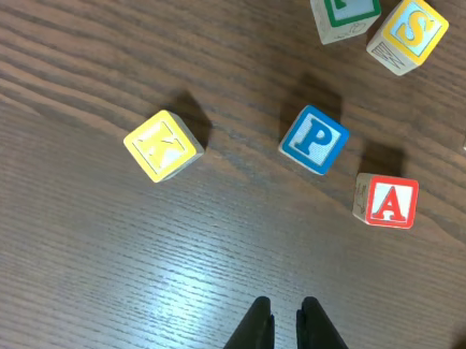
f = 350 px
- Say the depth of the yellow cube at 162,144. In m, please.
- 0.193 m
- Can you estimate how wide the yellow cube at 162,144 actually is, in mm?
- 33 mm
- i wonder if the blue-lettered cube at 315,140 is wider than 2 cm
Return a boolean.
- True
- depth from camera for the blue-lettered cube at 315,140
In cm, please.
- 19.8 cm
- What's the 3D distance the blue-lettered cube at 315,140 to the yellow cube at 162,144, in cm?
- 8.5 cm
